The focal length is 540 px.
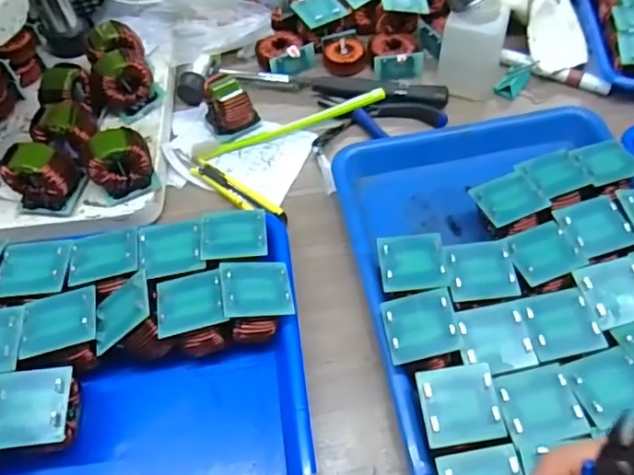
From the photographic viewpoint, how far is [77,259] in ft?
1.35

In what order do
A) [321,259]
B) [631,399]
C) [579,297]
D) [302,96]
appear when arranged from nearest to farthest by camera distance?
[631,399] → [579,297] → [321,259] → [302,96]

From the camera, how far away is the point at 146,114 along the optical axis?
1.707ft

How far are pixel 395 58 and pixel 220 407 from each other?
37.5cm

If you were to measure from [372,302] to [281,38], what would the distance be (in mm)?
335

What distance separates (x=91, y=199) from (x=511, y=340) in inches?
13.87

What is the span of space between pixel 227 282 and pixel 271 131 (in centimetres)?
20.7

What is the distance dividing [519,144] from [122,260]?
35.5 centimetres

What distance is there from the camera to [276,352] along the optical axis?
0.39 metres

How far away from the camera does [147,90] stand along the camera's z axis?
515mm

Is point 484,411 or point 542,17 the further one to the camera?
point 542,17

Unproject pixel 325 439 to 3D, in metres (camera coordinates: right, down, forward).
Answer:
(0.007, 0.137, 0.372)

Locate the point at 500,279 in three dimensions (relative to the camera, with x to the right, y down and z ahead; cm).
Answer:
(12.8, 2.9, 37.1)

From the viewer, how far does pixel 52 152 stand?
43.8cm

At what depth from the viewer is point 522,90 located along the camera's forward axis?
0.55m

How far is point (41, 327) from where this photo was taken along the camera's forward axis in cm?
38.0

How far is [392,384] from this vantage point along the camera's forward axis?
35.7 centimetres

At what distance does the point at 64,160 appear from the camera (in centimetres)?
44.7

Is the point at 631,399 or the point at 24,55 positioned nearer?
the point at 631,399

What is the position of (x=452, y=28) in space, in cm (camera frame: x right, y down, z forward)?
(12.6, -19.5, 49.7)

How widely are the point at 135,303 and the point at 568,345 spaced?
286 mm

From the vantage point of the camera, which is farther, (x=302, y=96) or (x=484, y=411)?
(x=302, y=96)

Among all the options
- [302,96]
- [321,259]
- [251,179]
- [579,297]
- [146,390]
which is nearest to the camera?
[579,297]
